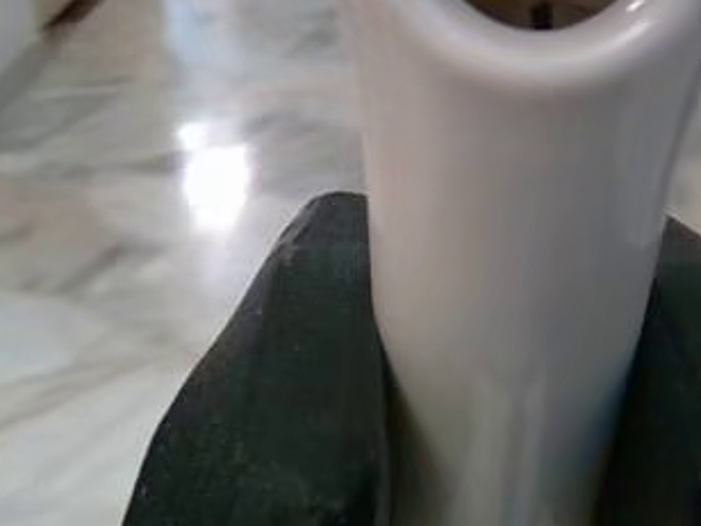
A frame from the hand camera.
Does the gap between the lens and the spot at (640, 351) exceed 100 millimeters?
no
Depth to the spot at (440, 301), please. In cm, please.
The spot at (440, 301) lies at roughly 6.3 centimeters from the camera.
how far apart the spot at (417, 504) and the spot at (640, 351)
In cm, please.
Measured in 3D, the distance from the spot at (417, 504) to the spot at (640, 351) is 2.2 centimeters.
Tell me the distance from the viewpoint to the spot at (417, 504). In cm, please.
Measured from the camera, the spot at (417, 504) is 7.7 centimeters away.
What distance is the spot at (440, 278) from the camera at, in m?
The spot at (440, 278) appears at a camera distance of 0.062 meters.
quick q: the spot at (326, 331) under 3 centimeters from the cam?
no
